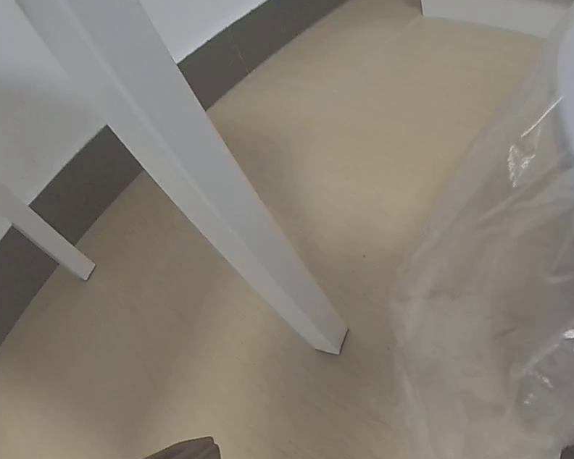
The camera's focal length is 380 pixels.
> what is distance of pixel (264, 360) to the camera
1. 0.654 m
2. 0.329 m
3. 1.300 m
2
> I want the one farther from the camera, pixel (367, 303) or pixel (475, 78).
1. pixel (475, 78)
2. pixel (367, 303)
1
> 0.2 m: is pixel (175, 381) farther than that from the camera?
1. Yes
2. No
1
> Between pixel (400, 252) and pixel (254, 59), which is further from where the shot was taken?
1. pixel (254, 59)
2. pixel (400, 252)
1
